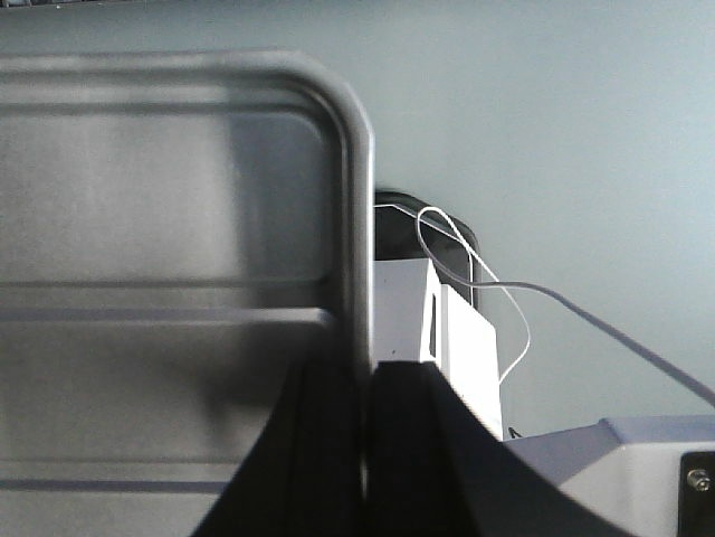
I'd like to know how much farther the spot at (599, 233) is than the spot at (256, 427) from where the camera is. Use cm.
83.3
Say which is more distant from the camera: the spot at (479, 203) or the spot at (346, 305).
spot at (479, 203)
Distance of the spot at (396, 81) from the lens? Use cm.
92.8
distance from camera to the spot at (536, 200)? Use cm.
96.4
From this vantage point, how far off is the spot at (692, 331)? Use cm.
105.7
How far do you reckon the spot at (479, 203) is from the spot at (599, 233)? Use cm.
21.4
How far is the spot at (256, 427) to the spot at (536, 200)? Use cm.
90.2
